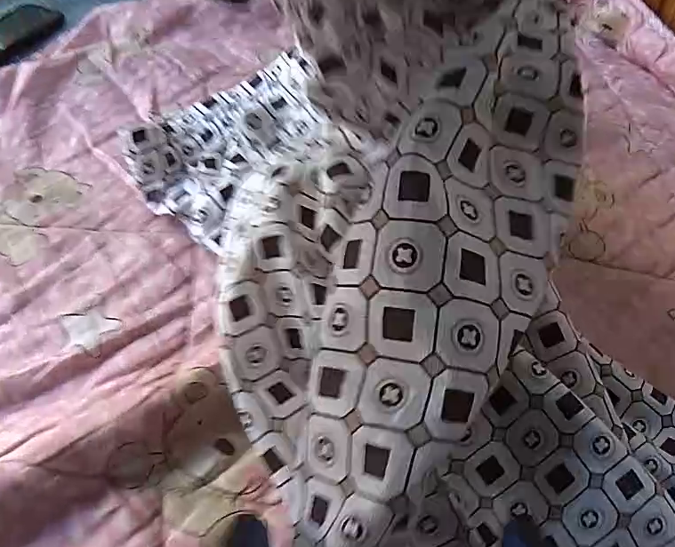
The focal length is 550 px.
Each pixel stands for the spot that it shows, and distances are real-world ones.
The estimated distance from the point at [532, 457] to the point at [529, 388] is 2.1 centimetres.
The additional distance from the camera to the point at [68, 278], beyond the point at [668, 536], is 9.0 centimetres.
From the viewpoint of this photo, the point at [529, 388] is 15.3 centimetres away.
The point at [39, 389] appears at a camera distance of 18.6 centimetres.
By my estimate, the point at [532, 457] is 14.6 centimetres from the camera.
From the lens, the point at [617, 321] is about 20.5 centimetres away.
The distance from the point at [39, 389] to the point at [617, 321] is 23.3 centimetres.
